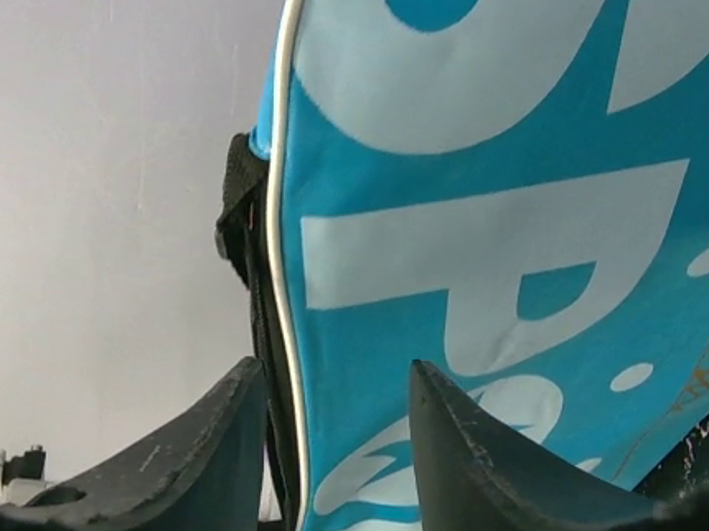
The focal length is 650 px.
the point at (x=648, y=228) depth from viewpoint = 6.8 in.
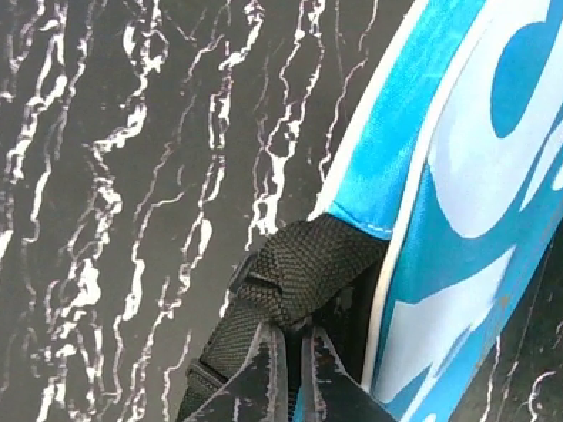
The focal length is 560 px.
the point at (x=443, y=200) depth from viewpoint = 5.4 in.
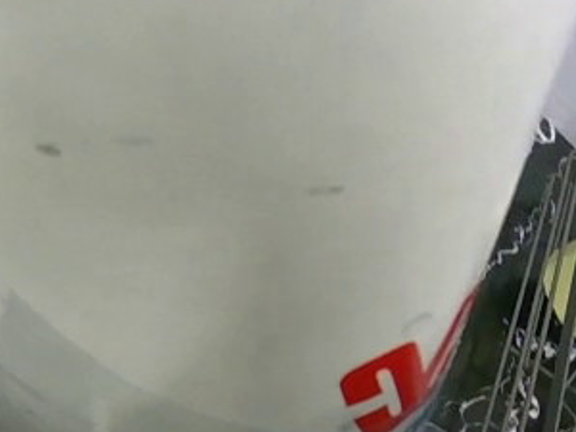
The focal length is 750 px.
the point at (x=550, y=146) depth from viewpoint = 29.0 in.
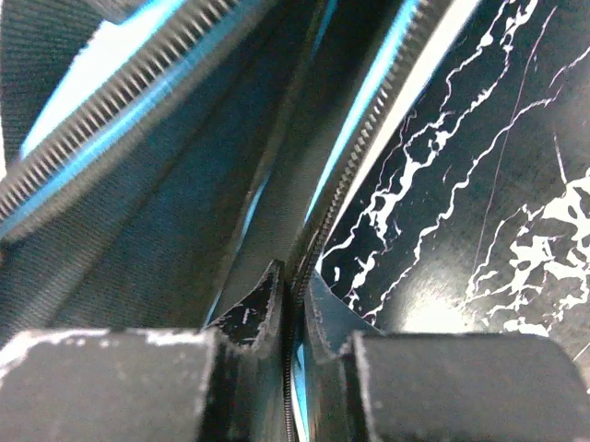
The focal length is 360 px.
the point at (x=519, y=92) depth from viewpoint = 9.2 in.
